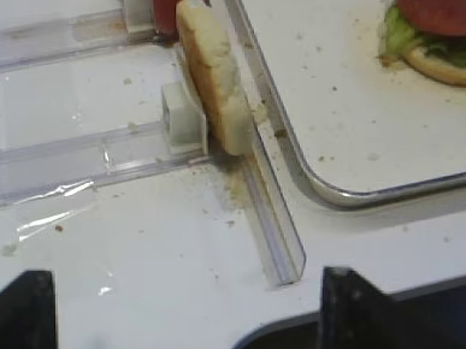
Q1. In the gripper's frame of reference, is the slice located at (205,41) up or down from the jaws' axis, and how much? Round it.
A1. 3 centimetres up relative to the gripper axis.

